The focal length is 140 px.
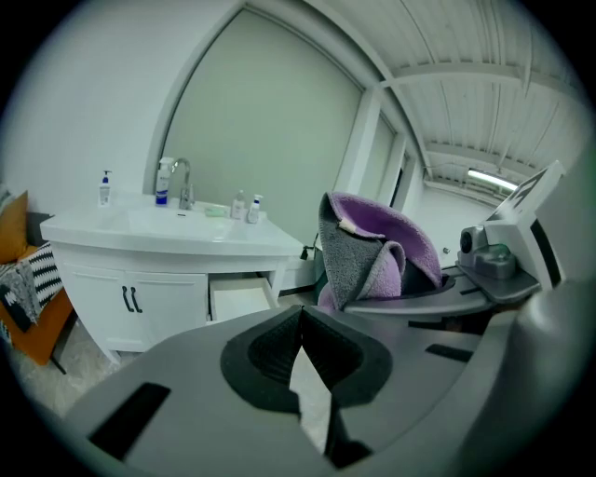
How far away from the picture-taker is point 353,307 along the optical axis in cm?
10.2

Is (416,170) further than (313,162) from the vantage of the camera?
Yes

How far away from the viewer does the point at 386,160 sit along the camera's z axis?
189.3cm

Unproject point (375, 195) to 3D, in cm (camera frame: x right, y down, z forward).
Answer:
(120.6, -67.7, 202.5)

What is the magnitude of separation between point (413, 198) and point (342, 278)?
12.144 ft

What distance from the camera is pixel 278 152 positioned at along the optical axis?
1.03 metres

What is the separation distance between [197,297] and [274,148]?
1103mm

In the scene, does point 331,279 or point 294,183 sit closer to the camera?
point 331,279

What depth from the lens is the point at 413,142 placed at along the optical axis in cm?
186.1

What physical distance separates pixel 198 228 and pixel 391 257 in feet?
1.99

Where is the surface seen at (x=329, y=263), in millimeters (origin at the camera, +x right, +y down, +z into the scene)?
(26, 23, 123)

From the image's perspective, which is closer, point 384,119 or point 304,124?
point 304,124

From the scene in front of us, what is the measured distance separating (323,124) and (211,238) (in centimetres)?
140.7

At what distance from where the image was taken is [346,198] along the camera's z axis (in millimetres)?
129

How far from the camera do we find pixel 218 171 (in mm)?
844

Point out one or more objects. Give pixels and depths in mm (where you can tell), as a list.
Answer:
- chrome tap (185, 198): 593 mm
- blue-labelled pump bottle (105, 187)

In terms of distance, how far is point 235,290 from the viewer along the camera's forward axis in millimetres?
579

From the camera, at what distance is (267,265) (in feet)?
1.89
